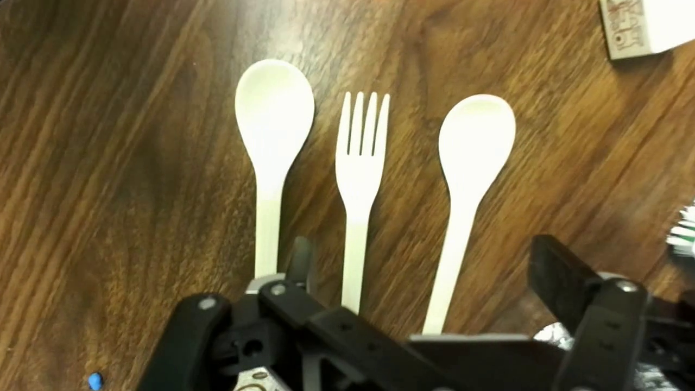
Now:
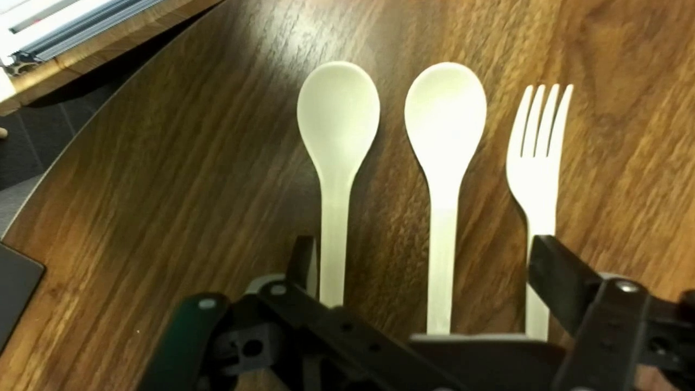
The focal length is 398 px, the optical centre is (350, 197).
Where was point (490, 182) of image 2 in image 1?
[320, 173]
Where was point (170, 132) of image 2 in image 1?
[3, 101]
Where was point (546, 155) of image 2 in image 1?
[371, 154]
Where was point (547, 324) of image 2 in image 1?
[358, 300]
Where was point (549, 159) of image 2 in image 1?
[374, 157]
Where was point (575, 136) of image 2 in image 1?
[404, 137]
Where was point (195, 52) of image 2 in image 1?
[22, 19]
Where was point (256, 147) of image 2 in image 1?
[91, 123]
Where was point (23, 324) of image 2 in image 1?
out of view
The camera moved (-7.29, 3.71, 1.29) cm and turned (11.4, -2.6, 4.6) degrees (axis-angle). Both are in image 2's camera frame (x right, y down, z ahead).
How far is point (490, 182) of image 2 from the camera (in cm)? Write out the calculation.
Match in image 1: (320, 173)
Lens distortion: small
Without the rotation = (320, 173) rotated by (-11.4, 2.6, -4.6) degrees = (339, 254)
Disparity in x = 339 − 490 = -151 px
Pixels from centre = 339 − 350 = -11 px
Depth = (focal length × move right − pixels from centre × move ahead) ÷ disparity = (398 × (-7.29) − (-11) × 1.29) ÷ (-151) = (-2901.42 − (-14.19)) ÷ (-151) = -2887.23 ÷ (-151) = 19.1 cm
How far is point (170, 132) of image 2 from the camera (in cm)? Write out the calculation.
Match in image 1: (3, 101)
Lens distortion: small
Without the rotation = (3, 101) rotated by (-11.4, 2.6, -4.6) degrees = (37, 209)
Disparity in x = 37 − 170 = -133 px
Pixels from centre = 37 − 350 = -313 px
Depth = (focal length × move right − pixels from centre × move ahead) ÷ disparity = (398 × (-7.29) − (-313) × 1.29) ÷ (-133) = (-2901.42 − (-403.77)) ÷ (-133) = -2497.65 ÷ (-133) = 18.8 cm
